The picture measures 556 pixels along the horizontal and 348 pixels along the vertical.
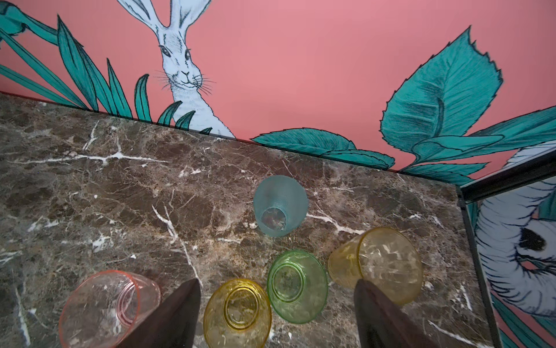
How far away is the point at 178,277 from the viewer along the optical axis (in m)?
0.332

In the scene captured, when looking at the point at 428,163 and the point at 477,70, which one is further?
the point at 428,163

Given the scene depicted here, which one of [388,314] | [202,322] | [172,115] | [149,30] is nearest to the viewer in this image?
[388,314]

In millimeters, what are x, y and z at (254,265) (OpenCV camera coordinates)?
(-38, 142, 351)

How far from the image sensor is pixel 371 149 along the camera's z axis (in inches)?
16.86

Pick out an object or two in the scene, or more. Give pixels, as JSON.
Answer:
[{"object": "short green glass", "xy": [296, 281]}, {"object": "yellow glass", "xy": [237, 313]}, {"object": "teal glass", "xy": [279, 206]}, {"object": "amber glass", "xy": [382, 264]}]

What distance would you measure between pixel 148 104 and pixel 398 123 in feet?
1.631

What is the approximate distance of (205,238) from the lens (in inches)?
14.13

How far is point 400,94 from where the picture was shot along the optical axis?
309mm

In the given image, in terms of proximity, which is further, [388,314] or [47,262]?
[47,262]

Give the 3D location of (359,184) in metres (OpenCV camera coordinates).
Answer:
(0.187, 0.009, 0.435)

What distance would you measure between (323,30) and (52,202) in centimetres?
52.7

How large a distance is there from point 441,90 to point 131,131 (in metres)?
0.579

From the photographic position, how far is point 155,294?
306 mm

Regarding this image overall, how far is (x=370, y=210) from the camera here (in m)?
0.414

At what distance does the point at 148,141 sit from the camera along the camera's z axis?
42.0 centimetres

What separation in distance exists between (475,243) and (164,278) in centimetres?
68.1

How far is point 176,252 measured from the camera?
0.345 m
